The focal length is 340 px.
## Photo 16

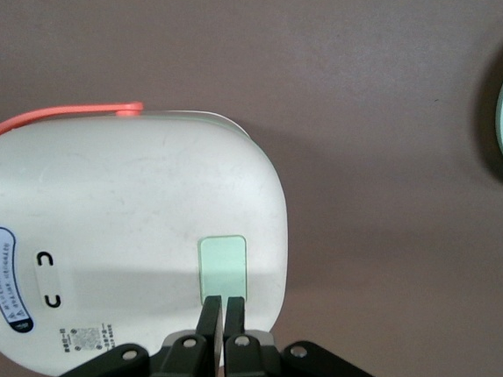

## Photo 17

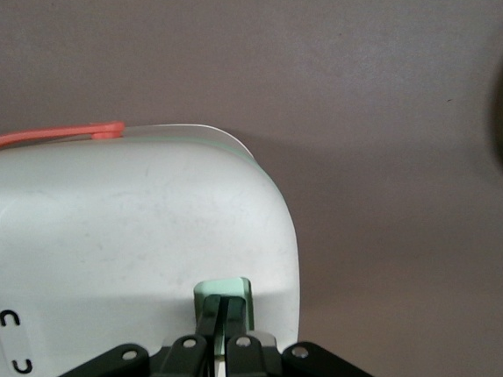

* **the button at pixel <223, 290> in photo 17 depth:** 0.149 m.
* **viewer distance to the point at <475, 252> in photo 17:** 0.367 m.
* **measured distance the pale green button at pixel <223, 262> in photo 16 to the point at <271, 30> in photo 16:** 0.239 m.
